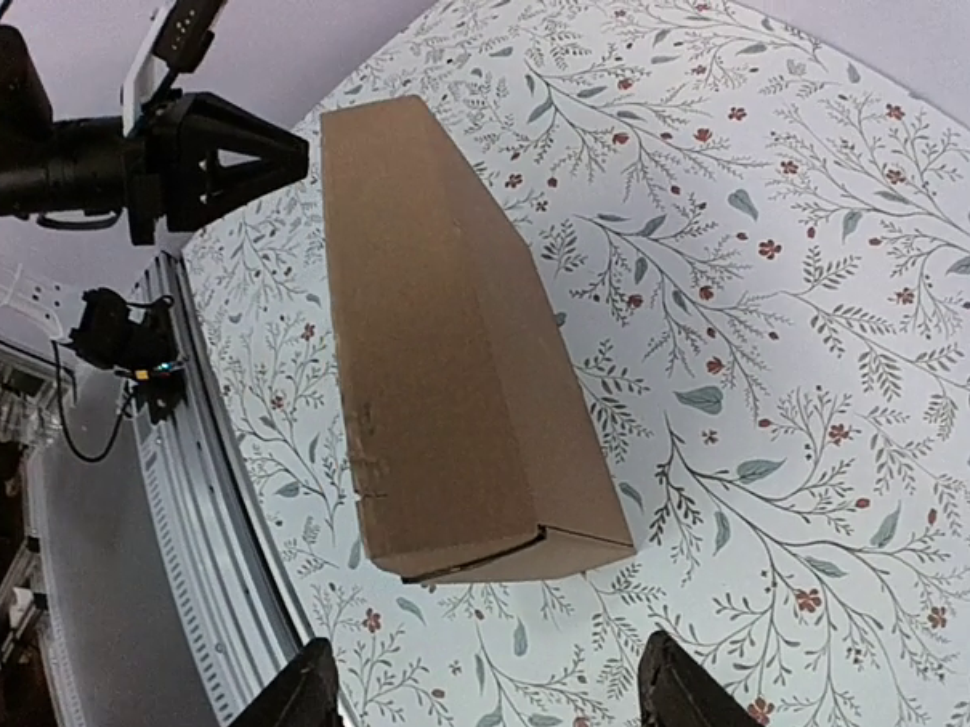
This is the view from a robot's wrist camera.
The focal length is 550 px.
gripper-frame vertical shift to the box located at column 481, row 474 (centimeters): 2 down
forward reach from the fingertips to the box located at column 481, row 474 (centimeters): 9
